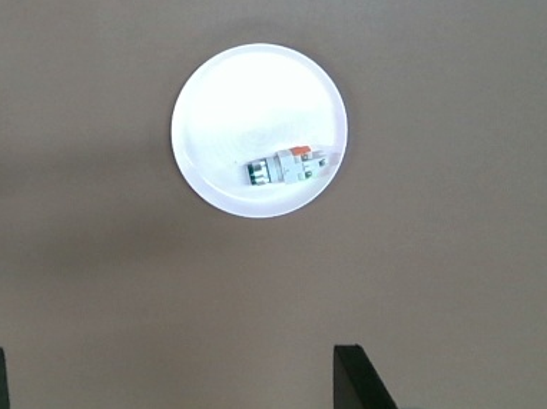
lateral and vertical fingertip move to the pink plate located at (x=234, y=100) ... right 4.4 cm, up 6.6 cm
